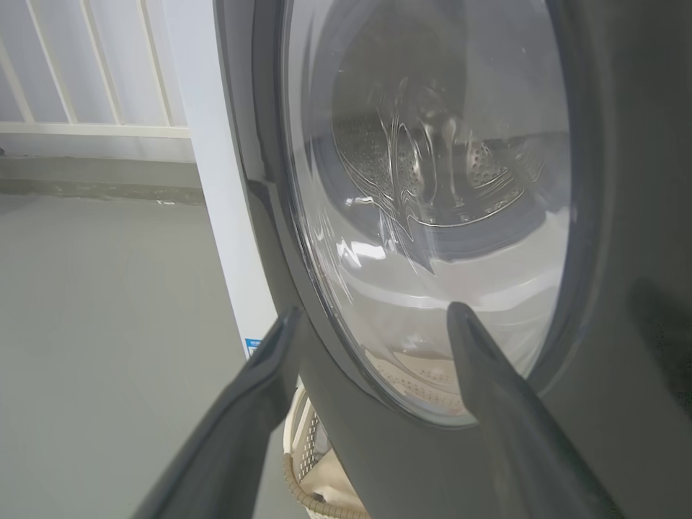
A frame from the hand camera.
### Is the point at <24, 293> further away from the camera than the point at <99, 236>? (yes/no)
no

### Work out how far the point at <315, 463> is from the point at <85, 39>. Give it in mm. A rough figure will do. Answer in a sentence.
I'd say 1307 mm.

### How far is the point at <40, 229> from me, looking through this camera, in mm? A rough figure will do. Tell me briefly.
Around 1148 mm.

### How far into the scene is the point at <238, 278>, counting from the camera, in mm? A rough figure will do. Tell me briefly.
Somewhere near 487 mm.

